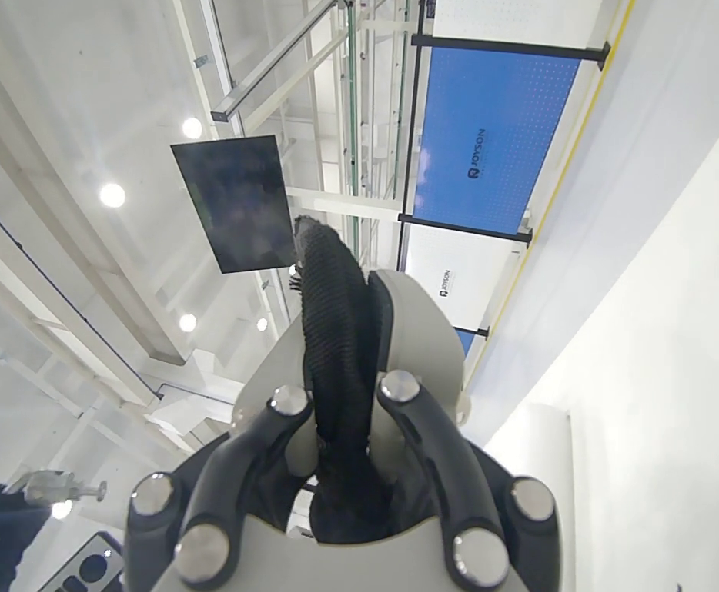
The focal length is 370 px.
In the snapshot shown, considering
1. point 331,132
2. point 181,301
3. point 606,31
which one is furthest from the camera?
point 331,132

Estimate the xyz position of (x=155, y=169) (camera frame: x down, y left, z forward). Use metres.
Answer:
(-1.217, 2.013, 3.548)

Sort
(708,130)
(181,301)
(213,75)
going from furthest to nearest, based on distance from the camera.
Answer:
(181,301) → (213,75) → (708,130)

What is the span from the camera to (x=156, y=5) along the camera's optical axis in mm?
3114

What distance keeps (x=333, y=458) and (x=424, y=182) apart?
10.842ft

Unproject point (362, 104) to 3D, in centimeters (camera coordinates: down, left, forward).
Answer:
(-242.1, 0.8, 475.2)

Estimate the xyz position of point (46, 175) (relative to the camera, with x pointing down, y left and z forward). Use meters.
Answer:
(-0.885, 2.325, 2.618)

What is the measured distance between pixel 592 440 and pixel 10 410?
4.110m

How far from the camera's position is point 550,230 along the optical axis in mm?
2926

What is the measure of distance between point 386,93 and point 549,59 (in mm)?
2658

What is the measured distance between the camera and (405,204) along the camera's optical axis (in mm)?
3444

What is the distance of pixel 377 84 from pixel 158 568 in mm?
5259

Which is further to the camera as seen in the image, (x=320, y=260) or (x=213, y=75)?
(x=213, y=75)

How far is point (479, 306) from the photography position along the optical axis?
4068mm

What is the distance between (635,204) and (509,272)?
2.052 m

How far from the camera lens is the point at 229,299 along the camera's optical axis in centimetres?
516.0

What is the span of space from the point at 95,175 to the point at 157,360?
86.61 inches

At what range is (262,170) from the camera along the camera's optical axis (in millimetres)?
2945

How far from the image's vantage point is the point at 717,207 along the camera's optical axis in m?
0.227

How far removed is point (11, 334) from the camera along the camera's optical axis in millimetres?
2797

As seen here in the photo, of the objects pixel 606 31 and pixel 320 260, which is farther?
pixel 606 31

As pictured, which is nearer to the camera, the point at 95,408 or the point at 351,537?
the point at 351,537

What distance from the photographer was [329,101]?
15.593 feet
